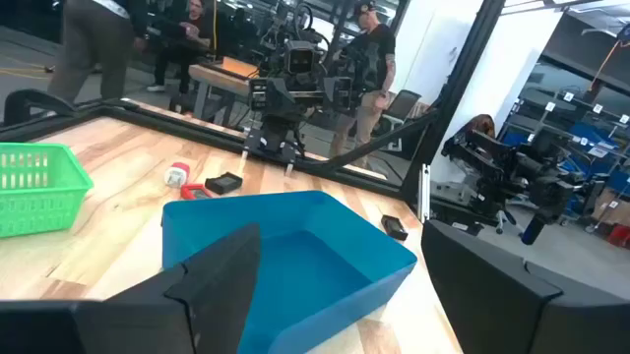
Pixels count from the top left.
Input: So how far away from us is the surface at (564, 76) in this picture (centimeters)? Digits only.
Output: 321.6
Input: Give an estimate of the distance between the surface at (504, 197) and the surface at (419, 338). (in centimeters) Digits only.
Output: 63.5
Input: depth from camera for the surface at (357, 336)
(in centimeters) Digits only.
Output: 34.2
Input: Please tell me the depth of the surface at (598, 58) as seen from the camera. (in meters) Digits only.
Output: 3.133
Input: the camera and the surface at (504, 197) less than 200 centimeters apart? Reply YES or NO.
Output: YES
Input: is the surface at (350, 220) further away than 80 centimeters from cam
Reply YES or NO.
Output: NO
